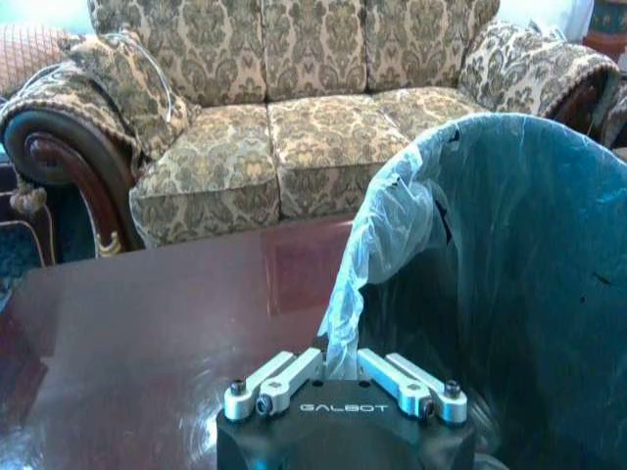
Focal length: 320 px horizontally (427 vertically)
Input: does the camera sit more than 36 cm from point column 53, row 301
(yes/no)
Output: Yes
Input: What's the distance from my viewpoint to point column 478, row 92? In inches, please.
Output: 63.1 in
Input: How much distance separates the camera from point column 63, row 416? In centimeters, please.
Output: 49.5 cm
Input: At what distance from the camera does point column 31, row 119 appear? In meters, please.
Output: 0.956 m
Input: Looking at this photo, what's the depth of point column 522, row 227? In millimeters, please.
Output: 247 mm
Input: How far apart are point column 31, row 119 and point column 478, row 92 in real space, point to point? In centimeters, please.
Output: 182.3 cm
